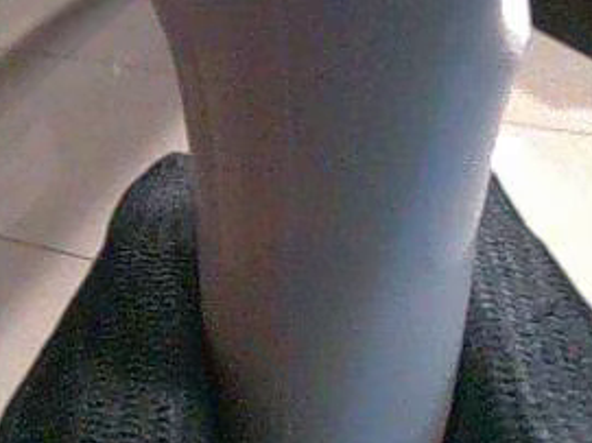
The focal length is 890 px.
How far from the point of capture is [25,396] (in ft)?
0.215

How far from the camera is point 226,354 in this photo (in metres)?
0.066

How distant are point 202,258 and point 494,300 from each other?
2.3 centimetres

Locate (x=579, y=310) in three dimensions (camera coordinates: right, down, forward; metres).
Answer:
(0.022, 0.007, 0.073)

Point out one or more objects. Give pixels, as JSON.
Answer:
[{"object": "pale grey plastic broom handle", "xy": [339, 114]}]

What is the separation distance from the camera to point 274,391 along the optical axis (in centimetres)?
6.4

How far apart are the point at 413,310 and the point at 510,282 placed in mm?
15

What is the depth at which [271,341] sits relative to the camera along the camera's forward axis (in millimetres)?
62

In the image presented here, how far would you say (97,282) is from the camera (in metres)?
0.072

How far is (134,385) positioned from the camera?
63 mm

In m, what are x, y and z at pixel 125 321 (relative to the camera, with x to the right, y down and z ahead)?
(-0.013, 0.007, 0.067)

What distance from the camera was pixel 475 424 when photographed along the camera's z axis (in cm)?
6.7

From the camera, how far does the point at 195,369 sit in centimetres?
6.7
